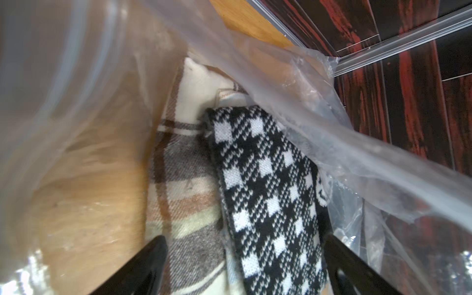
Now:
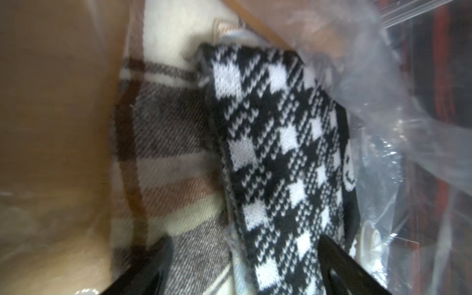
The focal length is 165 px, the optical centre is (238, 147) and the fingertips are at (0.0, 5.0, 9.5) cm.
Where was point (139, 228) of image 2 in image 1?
[166, 227]
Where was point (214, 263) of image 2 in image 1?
[213, 258]
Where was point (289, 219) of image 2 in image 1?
[267, 225]
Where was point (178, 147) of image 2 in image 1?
[191, 173]
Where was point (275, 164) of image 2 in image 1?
[256, 184]
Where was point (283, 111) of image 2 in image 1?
[261, 148]
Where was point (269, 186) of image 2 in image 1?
[251, 200]
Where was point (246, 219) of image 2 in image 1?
[235, 223]
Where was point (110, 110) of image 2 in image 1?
[151, 151]
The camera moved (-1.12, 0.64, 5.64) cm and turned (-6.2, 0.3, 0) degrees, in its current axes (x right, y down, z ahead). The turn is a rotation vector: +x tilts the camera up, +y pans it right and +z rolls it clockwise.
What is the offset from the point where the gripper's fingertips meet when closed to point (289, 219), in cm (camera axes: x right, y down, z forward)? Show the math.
Match in image 1: (267, 225)
Lens distortion: small
With the camera's turn undone = (267, 225) rotated by (6.2, -0.3, 0) degrees = (265, 204)
Disparity in x = 265 − 289 = -24 px
Pixels from centre = 265 − 238 = 27 px
Depth = (focal length × move right − pixels from centre × move ahead) / disparity = (165 × (-1.12) − 27 × 5.64) / (-24) = (-184.8 − 152.28) / (-24) = -337.08 / (-24) = 14.0 cm
Right of the camera ≈ 4.4 cm
Down from the camera ≈ 5.7 cm
Offset = (right, down, depth) − fingertips = (4.4, 5.7, 14.0) − (0.0, 5.0, 9.5) = (4.4, 0.7, 4.5) cm
Is that point where the fingertips would close? no
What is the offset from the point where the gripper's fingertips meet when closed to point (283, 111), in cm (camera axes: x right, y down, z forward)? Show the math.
Match in image 1: (261, 148)
Lens distortion: small
With the camera's turn undone = (261, 148) rotated by (6.2, -0.3, 0) degrees = (260, 130)
Disparity in x = 260 − 283 = -23 px
Pixels from centre = 260 − 238 = 22 px
Depth = (focal length × move right − pixels from centre × move ahead) / disparity = (165 × (-1.12) − 22 × 5.64) / (-23) = (-184.8 − 124.08) / (-23) = -308.88 / (-23) = 13.4 cm
Right of the camera ≈ 3.6 cm
Down from the camera ≈ -2.7 cm
Offset = (right, down, depth) − fingertips = (3.6, -2.7, 13.4) − (0.0, 5.0, 9.5) = (3.6, -7.7, 3.9) cm
Is that point where the fingertips would close? no
